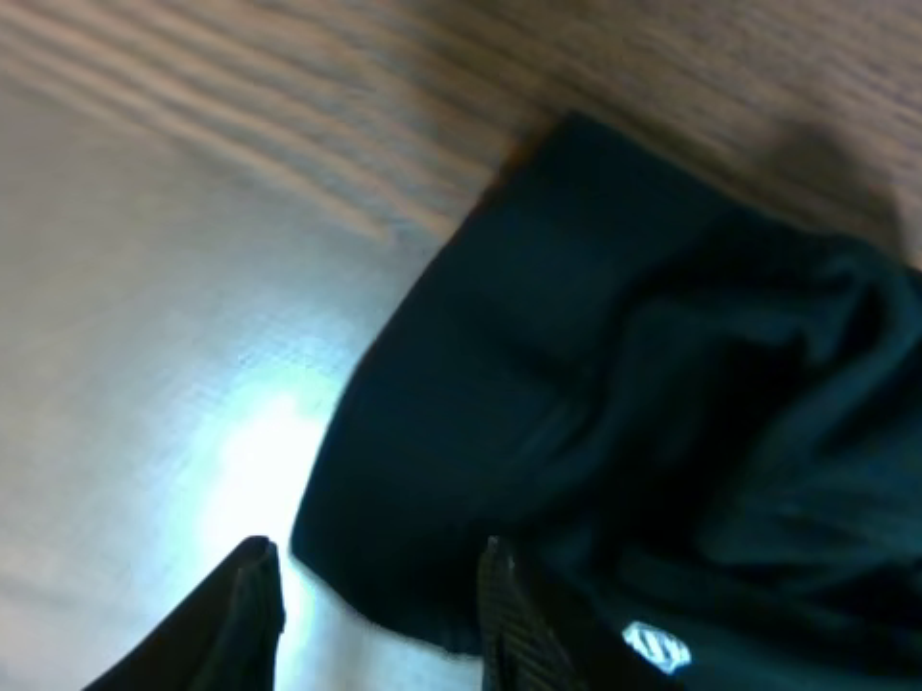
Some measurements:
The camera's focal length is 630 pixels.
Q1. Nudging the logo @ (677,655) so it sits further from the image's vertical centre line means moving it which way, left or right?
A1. right

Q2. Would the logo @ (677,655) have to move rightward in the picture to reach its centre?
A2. no

